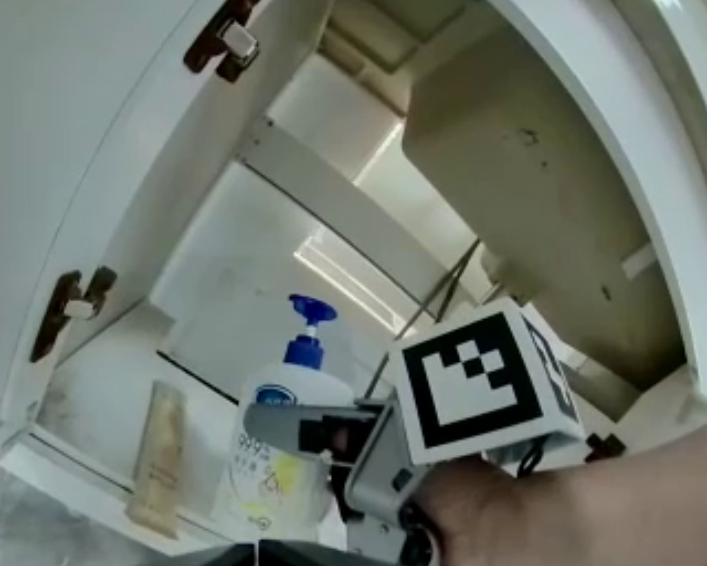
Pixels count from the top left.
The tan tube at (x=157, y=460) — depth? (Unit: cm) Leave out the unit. 22.6
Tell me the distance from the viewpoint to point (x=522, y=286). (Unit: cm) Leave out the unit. 52.0
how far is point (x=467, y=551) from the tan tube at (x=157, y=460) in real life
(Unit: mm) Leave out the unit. 251
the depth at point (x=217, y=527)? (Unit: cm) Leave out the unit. 22.4
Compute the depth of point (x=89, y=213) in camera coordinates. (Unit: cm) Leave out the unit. 13.4
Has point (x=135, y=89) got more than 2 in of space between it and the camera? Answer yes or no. Yes
